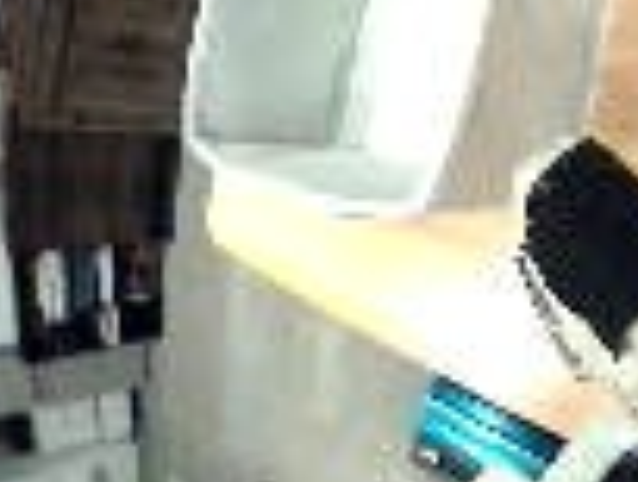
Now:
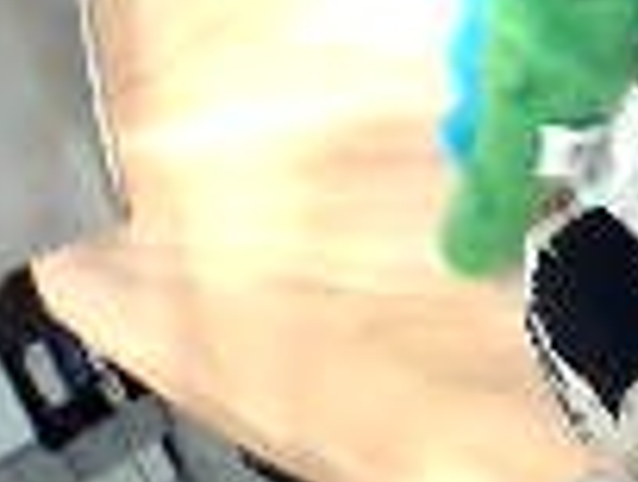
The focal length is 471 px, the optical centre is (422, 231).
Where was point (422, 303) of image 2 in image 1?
out of view
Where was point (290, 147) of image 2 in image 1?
out of view
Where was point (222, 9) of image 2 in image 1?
out of view
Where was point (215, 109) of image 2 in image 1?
out of view
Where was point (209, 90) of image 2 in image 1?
out of view
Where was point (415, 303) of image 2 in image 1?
out of view
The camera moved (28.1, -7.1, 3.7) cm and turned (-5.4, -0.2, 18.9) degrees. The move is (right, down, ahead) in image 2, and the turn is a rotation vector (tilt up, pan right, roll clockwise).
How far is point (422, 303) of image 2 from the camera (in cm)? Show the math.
Match in image 1: out of view, so can't triangulate
Depth ≈ 17.2 cm
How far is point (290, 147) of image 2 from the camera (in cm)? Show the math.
Match in image 1: out of view, so can't triangulate
Depth ≈ 18.0 cm
